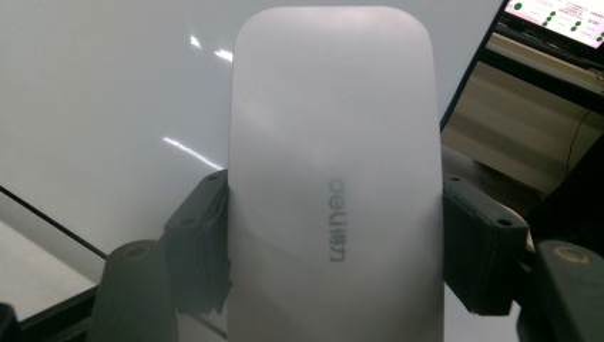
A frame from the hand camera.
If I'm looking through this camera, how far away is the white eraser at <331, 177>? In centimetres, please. 8.4 centimetres.
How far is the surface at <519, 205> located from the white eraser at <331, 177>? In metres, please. 1.851 metres.
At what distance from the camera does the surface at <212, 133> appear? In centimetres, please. 17.7 centimetres.
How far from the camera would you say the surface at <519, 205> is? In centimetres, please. 156.3 centimetres.
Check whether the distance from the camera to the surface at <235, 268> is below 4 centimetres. No.
